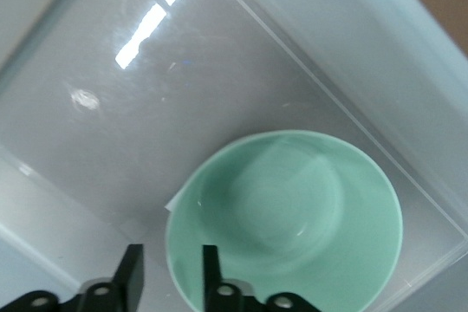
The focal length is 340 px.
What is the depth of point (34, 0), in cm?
18.2
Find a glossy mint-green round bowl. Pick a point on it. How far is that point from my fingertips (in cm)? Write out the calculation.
Where the fingertips would meet: at (172, 264), depth: about 16.4 cm
Glossy mint-green round bowl: at (295, 220), depth: about 21.6 cm
Forward = object depth - fingertip depth = 21.6 - 16.4 = 5.2 cm
Right of the fingertips: about 7.6 cm
Down from the fingertips: about -0.9 cm
Total distance = sqrt(forward^2 + right^2 + down^2) = sqrt(5.2^2 + 7.6^2 + (-0.9)^2) = 9.3 cm
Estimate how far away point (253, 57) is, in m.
0.188
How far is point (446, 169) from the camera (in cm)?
20.4
